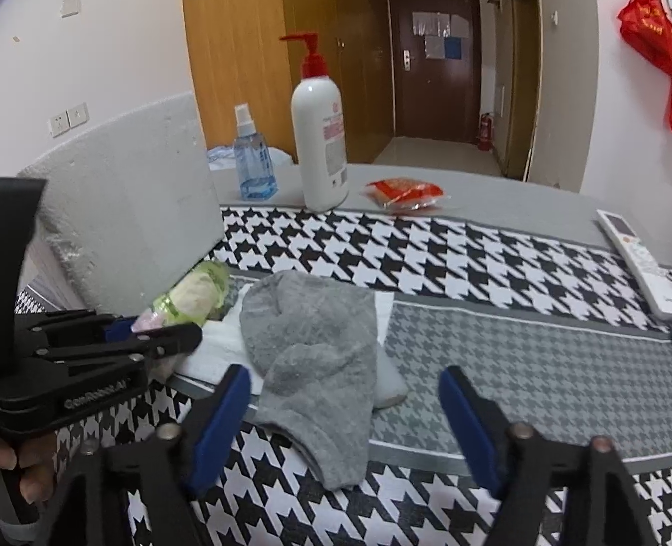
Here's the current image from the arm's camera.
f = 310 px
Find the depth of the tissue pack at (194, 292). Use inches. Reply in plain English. The z-distance from the camera to the tissue pack at (194, 292) is 7.4 inches.
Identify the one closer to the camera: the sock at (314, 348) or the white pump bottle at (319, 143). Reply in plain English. Of the two, the sock at (314, 348) and the white pump bottle at (319, 143), the one nearest the camera is the sock.
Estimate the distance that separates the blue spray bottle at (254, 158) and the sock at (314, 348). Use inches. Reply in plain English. Straight-line distance, the blue spray bottle at (254, 158) to the sock at (314, 348): 11.5 inches.
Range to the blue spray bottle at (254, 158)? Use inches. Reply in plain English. The depth at the blue spray bottle at (254, 158) is 14.0 inches.
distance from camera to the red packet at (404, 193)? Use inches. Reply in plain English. The red packet at (404, 193) sits 11.9 inches from the camera.
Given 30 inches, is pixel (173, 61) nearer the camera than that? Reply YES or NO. NO
